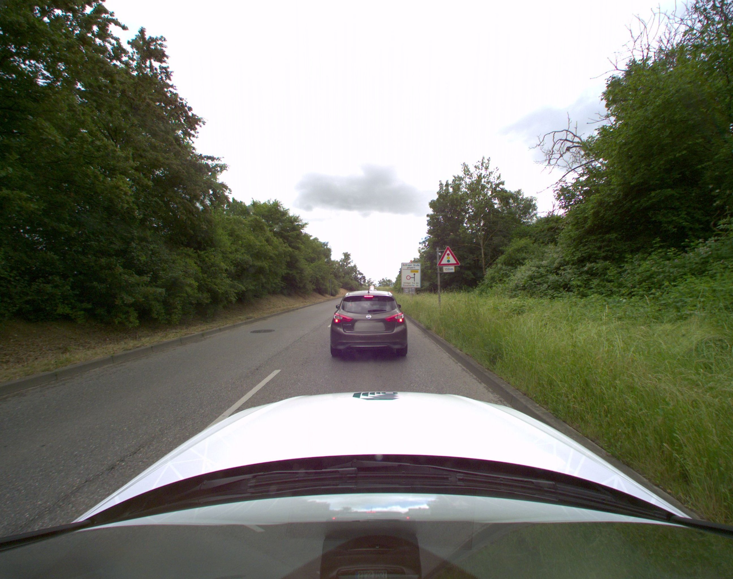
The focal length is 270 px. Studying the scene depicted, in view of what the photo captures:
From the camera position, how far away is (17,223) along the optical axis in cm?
617

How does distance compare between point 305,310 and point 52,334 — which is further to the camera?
point 305,310

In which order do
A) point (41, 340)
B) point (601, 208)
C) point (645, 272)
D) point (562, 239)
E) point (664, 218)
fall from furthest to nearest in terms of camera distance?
1. point (562, 239)
2. point (601, 208)
3. point (664, 218)
4. point (645, 272)
5. point (41, 340)

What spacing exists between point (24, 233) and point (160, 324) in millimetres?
3974

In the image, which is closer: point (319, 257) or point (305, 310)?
point (305, 310)

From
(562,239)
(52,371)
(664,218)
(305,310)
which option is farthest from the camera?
(305,310)

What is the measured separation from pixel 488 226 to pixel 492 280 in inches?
438

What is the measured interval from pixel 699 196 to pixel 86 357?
66.7ft

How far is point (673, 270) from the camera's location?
8.60 metres

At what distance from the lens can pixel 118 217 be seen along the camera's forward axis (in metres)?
8.55

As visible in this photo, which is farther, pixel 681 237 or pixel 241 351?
pixel 681 237

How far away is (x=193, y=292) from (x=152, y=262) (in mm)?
1609

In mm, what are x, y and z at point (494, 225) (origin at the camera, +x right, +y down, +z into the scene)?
(13560, -6799, 30222)

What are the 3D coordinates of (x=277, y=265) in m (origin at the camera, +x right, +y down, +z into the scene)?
(-5.93, -1.38, 17.30)

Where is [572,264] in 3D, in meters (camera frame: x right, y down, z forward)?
(9.82, -1.12, 13.43)

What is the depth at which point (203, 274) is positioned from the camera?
11245 millimetres

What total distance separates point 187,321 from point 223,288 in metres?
1.77

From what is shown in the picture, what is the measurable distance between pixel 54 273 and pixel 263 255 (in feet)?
28.5

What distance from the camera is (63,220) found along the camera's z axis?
691cm

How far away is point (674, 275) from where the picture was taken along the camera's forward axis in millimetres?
8429

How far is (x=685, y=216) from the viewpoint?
377 inches

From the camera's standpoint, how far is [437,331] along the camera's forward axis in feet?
27.5

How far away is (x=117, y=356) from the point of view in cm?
592
